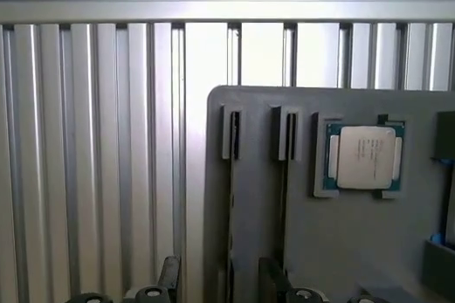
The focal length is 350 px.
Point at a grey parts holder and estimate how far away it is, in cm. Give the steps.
Pixel: (355, 240)
Edge pixels: (206, 199), (446, 205)
Apparent size = √((446 − 206)² + (205 − 199)²) = 240 px
Real size ≈ 17.2 cm
Distance = focal length × real size ÷ apparent size = 350 × 17.2 ÷ 240 = 25.1 cm
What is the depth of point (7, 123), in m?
0.25
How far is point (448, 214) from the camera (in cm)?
23.8
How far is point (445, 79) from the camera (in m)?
0.24
